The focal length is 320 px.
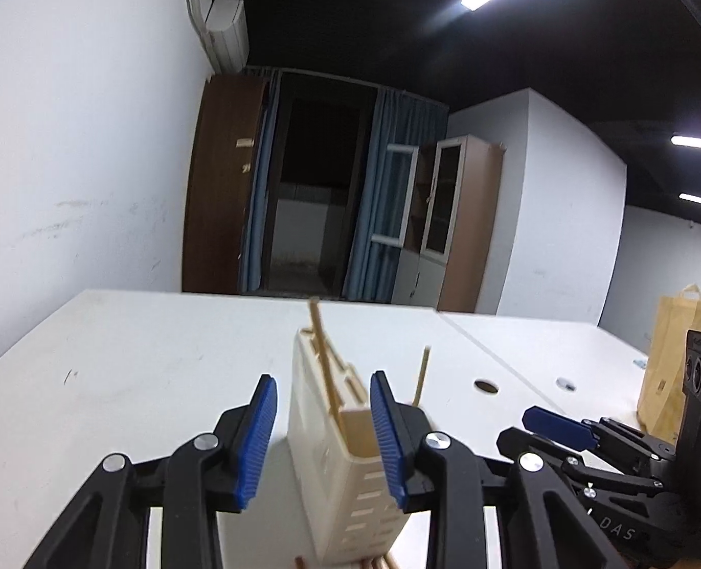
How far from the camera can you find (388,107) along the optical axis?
2732 mm

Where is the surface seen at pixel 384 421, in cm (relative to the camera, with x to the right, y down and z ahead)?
(1.1, 4.3, 9.3)

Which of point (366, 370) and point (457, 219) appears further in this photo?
point (457, 219)

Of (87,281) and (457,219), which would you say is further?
(457,219)

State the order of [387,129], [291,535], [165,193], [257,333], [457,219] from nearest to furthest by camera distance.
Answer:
[291,535] < [257,333] < [165,193] < [457,219] < [387,129]

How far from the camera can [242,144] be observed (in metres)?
1.824

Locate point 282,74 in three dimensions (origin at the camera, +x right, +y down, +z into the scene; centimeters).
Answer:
(-60.0, -203.5, 247.8)

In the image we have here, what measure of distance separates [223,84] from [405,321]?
6.372ft

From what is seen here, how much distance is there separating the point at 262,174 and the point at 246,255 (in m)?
0.755

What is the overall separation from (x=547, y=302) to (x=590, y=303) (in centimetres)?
69.4

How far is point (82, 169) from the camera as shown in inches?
24.61

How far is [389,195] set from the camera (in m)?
2.908

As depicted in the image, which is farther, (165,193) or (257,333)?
(165,193)

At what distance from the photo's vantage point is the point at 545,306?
222.1 cm

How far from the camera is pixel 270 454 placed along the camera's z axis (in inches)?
13.31

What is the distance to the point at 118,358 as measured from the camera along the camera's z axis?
44.1cm

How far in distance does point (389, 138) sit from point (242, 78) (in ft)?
5.055

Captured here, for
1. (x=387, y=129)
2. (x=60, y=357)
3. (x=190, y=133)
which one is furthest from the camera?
(x=387, y=129)

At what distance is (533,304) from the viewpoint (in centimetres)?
218.4

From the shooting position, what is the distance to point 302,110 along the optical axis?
2.822 meters

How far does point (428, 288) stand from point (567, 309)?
1.331 meters

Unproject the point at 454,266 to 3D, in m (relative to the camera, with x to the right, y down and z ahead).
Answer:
(0.756, -0.135, 2.201)

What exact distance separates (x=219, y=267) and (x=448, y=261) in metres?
1.603
